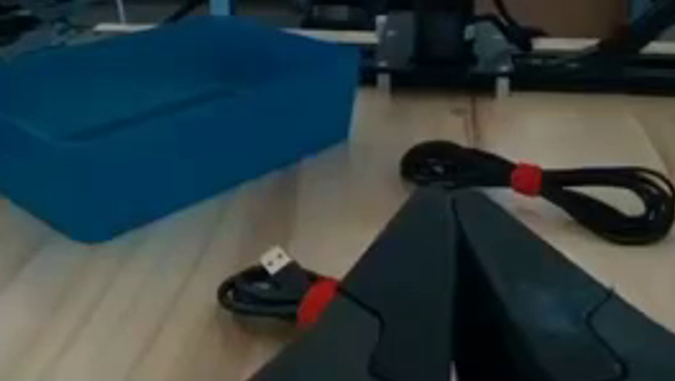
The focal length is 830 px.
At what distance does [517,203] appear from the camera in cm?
55.7

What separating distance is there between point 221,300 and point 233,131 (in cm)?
15.5

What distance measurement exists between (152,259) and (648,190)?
30.7 cm

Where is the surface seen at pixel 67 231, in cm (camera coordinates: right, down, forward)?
(-16.2, 2.3, 51.4)

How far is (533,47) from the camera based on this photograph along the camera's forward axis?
0.798 m

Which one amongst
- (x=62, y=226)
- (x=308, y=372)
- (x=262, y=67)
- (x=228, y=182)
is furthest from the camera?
(x=262, y=67)

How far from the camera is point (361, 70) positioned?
776 mm

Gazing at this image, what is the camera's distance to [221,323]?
436mm

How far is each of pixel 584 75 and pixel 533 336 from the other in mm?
731

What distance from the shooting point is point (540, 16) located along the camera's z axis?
241.0 centimetres

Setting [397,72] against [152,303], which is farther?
[397,72]

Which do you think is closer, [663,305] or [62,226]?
[663,305]

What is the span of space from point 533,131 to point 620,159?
3.18 inches

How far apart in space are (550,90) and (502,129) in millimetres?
112

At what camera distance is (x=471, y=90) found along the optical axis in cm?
76.1

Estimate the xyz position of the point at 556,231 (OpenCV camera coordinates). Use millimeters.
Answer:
(138, 25, 519)

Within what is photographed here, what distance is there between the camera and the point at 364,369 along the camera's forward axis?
2.51 inches

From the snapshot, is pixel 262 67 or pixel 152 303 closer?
pixel 152 303

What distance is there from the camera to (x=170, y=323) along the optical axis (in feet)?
1.433

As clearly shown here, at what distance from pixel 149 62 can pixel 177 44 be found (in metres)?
0.032

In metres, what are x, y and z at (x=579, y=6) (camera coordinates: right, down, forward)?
(0.721, -0.547, 2.387)

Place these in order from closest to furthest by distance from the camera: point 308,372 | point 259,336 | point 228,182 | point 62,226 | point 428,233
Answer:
point 308,372, point 428,233, point 259,336, point 62,226, point 228,182

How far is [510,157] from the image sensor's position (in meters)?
0.623
